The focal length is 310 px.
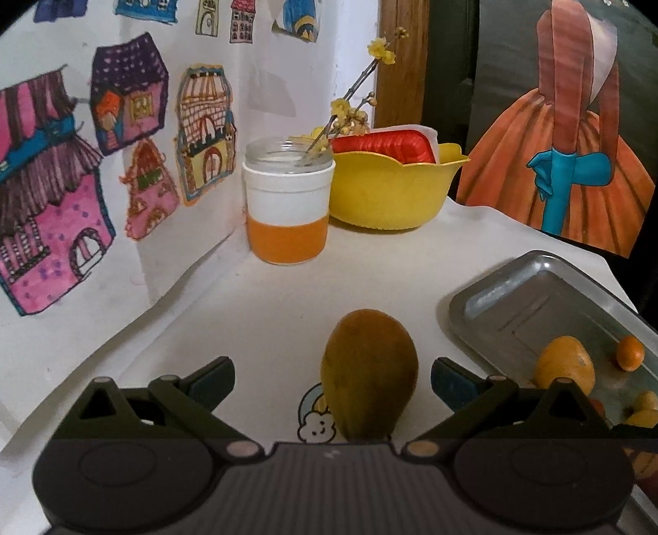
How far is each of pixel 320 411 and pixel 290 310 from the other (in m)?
0.093

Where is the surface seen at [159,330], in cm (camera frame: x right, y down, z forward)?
(-12.6, 4.5, 19.9)

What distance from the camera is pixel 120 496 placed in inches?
1.37

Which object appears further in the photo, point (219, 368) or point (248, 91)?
point (248, 91)

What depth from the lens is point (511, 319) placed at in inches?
9.13

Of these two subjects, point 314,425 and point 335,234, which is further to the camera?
point 335,234

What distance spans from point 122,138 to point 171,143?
1.67 inches

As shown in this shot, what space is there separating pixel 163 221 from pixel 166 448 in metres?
0.161

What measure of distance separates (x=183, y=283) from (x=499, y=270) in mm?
286

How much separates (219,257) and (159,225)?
3.68 inches

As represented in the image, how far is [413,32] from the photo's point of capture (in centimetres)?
36.0

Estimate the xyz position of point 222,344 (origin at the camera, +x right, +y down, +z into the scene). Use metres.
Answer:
(-0.075, 0.053, 0.201)

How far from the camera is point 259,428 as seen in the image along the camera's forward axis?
0.150 m

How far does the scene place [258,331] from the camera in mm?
215

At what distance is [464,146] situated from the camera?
0.620 m

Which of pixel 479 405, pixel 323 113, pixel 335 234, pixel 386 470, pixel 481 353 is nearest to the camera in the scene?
pixel 386 470

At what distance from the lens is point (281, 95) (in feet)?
0.996

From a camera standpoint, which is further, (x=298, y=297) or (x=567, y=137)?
(x=567, y=137)

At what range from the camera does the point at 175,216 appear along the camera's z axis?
191 millimetres

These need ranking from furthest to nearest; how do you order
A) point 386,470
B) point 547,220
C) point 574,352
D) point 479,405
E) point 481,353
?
point 547,220, point 481,353, point 574,352, point 479,405, point 386,470

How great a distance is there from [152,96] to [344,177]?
203 mm

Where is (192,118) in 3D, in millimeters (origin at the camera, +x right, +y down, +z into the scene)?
(-97, -107, 184)

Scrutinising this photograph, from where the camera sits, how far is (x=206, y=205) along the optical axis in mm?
225
